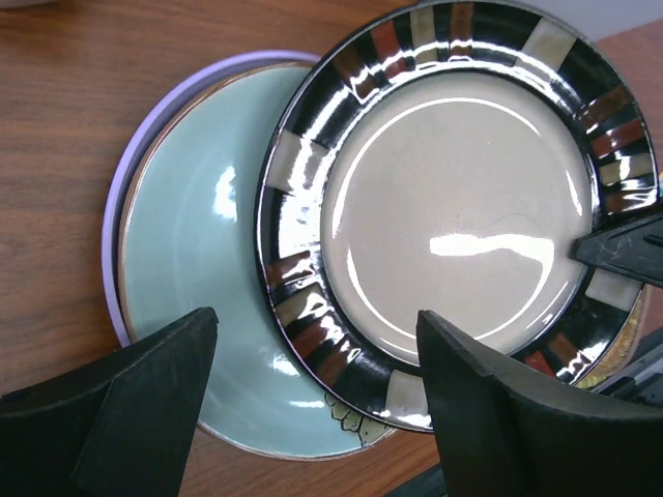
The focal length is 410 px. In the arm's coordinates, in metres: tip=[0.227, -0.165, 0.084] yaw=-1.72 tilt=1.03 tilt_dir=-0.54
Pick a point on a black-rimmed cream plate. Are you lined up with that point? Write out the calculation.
Black-rimmed cream plate: pixel (456, 207)
Where the gripper would land, going straight down: (273, 312)
Offset right in the image: about 0.095 m
Offset up in the image: about 0.054 m
Image right, in the arm's axes = (cos(yaw), sin(yaw)) = (cos(-1.72), sin(-1.72)) = (-0.149, -0.989)
Image up, in the arm's axes = (-sin(yaw), cos(yaw)) = (0.989, -0.149)
Move = offset right * image right + offset up * image up = 0.095 * (-0.149, -0.989) + 0.054 * (0.989, -0.149) = (0.039, -0.102) m
Goal = tip + move = (0.227, -0.165) + (0.039, -0.102) = (0.266, -0.267) m
Length of the move = sqrt(0.039^2 + (-0.102)^2) = 0.109 m
Lined up (within 0.02 m)? 0.109 >= 0.02, so no
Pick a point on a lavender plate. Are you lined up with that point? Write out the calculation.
Lavender plate: pixel (164, 118)
Where the gripper would land, going straight down: (273, 312)
Offset right in the image: about -0.048 m
Offset up in the image: about 0.081 m
Image right, in the arm's axes = (cos(yaw), sin(yaw)) = (cos(-1.72), sin(-1.72)) = (-0.149, -0.989)
Image up, in the arm's axes = (-sin(yaw), cos(yaw)) = (0.989, -0.149)
Move = offset right * image right + offset up * image up = -0.048 * (-0.149, -0.989) + 0.081 * (0.989, -0.149) = (0.087, 0.035) m
Goal = tip + move = (0.227, -0.165) + (0.087, 0.035) = (0.314, -0.130) m
Length of the move = sqrt(0.087^2 + 0.035^2) = 0.094 m
Lined up (within 0.02 m)? 0.094 >= 0.02, so no
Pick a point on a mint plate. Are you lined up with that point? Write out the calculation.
Mint plate: pixel (198, 260)
Where the gripper would land, going straight down: (273, 312)
Offset right in the image: about -0.032 m
Offset up in the image: about 0.023 m
Image right, in the arm's axes = (cos(yaw), sin(yaw)) = (cos(-1.72), sin(-1.72)) = (-0.149, -0.989)
Image up, in the arm's axes = (-sin(yaw), cos(yaw)) = (0.989, -0.149)
Move = offset right * image right + offset up * image up = -0.032 * (-0.149, -0.989) + 0.023 * (0.989, -0.149) = (0.028, 0.028) m
Goal = tip + move = (0.227, -0.165) + (0.028, 0.028) = (0.255, -0.137) m
Length of the move = sqrt(0.028^2 + 0.028^2) = 0.040 m
Lined up (within 0.02 m)? 0.040 >= 0.02, so no
